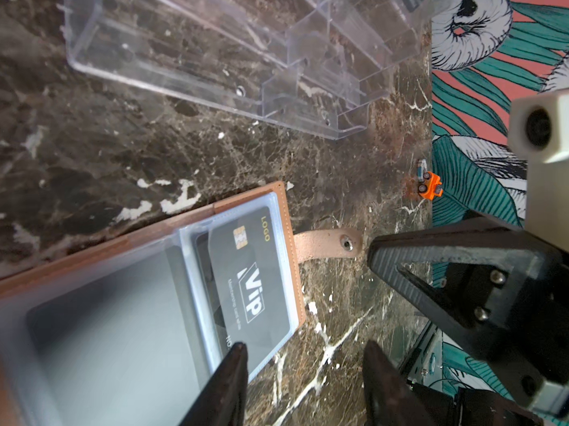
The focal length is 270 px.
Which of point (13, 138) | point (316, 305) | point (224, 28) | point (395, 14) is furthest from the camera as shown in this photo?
point (316, 305)

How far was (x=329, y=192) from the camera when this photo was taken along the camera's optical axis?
0.25m

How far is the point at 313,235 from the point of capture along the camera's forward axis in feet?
0.68

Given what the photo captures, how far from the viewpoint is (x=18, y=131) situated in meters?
0.10

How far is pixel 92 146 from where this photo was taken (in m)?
0.11

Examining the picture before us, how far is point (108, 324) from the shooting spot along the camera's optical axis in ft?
0.37

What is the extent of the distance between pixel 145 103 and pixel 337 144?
6.76 inches

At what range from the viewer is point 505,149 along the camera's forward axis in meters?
0.53

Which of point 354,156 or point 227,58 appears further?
point 354,156

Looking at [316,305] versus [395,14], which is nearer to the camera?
[395,14]

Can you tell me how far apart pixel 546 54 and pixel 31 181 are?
2.458 feet

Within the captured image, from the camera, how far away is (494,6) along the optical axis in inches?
20.53

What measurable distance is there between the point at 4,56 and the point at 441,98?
71.0cm

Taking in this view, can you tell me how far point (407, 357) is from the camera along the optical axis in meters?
0.44

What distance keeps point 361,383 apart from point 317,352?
11.1 cm

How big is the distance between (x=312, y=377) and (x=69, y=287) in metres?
0.19

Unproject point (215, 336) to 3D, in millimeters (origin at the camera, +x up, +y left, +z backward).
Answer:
(-60, 35, -149)

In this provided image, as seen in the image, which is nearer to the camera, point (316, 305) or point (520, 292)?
point (520, 292)

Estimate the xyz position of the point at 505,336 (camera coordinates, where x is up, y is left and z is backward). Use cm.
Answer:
(-6.1, -11.8, -13.9)

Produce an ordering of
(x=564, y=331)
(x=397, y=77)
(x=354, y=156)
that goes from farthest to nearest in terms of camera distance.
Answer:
(x=397, y=77)
(x=354, y=156)
(x=564, y=331)

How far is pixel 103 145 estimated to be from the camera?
0.379ft

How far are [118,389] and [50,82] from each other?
113mm

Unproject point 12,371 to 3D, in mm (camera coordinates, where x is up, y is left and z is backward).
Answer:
(-47, 86, -95)
